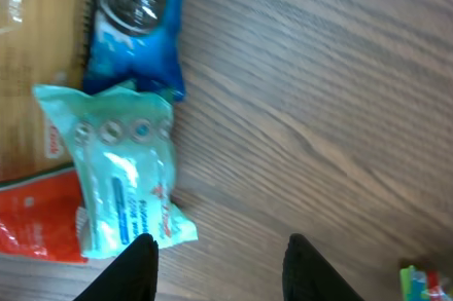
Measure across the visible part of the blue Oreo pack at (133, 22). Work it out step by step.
Real size ≈ 4.5 cm
Edge pixels: (95, 21), (179, 24)
Size in pixels = √((179 - 95)² + (24 - 21)²) = 84 px
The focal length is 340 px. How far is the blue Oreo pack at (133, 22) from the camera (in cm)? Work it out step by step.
Distance = focal length × real size / size in pixels = 340 × 4.5 / 84 = 18.2 cm
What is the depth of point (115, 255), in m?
0.21
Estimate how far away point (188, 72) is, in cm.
22.0
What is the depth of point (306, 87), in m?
0.23
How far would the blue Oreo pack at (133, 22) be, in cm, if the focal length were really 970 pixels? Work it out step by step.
Distance = focal length × real size / size in pixels = 970 × 4.5 / 84 = 52.0 cm
